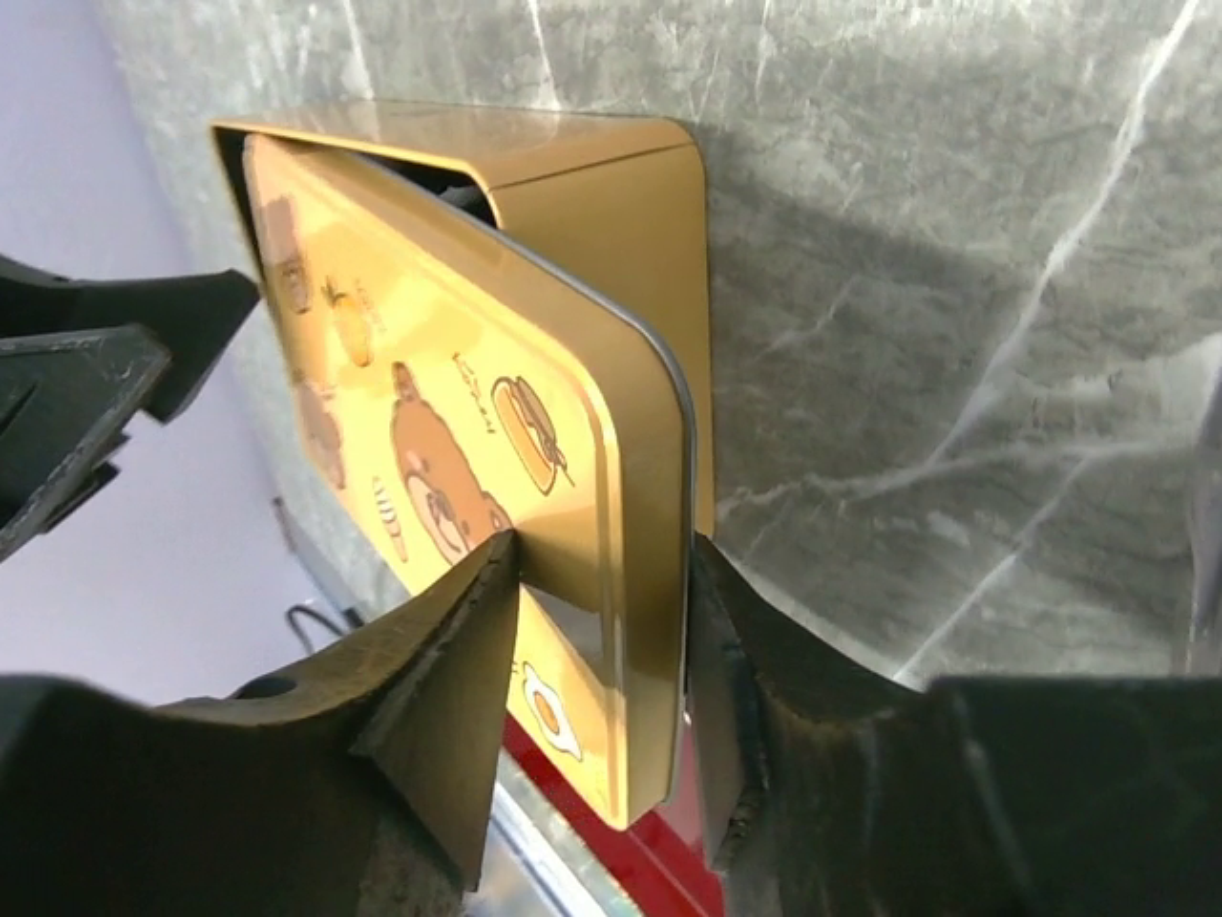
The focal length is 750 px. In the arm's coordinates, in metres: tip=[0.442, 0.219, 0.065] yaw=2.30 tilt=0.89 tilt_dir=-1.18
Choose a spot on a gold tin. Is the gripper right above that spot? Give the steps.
Gold tin: at (482, 396)
Where the gripper would land: (598, 547)
Error right in the picture ≈ -0.018 m
Error up in the picture ≈ 0.031 m
Picture right, in the arm's axes = (cos(yaw), sin(yaw)) = (cos(2.30), sin(2.30)) = (-0.666, 0.746)
Picture up, in the arm's axes = (-sin(yaw), cos(yaw)) = (-0.746, -0.666)
Move = error right × picture right + error up × picture up = -0.018 × (-0.666, 0.746) + 0.031 × (-0.746, -0.666) = (-0.011, -0.034) m
New position = tip + move = (0.442, 0.219) + (-0.011, -0.034) = (0.431, 0.185) m
Distance to move = √((-0.011)² + (-0.034)²) = 0.036 m
Lined up (within 0.02 m)? 0.036 ≥ 0.02, so no
